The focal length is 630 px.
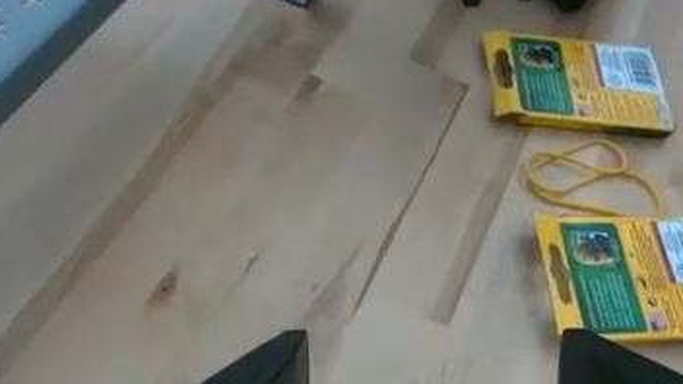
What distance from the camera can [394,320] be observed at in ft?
0.966

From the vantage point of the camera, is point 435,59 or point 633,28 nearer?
point 435,59

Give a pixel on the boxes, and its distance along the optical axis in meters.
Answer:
(649, 276), 0.310 meters

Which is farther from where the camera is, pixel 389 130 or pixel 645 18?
pixel 645 18

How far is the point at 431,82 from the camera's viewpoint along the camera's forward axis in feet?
1.257

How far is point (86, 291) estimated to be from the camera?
287mm

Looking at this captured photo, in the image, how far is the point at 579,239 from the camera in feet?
1.047

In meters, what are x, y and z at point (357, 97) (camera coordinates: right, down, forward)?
(0.010, -0.054, 0.369)

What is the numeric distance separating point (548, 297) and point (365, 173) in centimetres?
11.5

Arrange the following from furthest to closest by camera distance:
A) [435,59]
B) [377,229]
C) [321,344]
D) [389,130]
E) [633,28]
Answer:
[633,28] > [435,59] > [389,130] > [377,229] > [321,344]

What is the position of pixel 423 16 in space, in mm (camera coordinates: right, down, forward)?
(54, -113, 415)

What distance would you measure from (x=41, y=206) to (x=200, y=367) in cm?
11.2

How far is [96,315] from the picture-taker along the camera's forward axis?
281mm

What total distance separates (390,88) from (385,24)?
53 mm

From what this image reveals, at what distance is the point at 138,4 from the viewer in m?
0.389

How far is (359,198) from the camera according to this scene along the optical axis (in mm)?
331

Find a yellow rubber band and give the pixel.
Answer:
[590,179]

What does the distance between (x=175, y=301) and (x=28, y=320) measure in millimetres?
62

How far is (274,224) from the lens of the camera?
12.46 inches
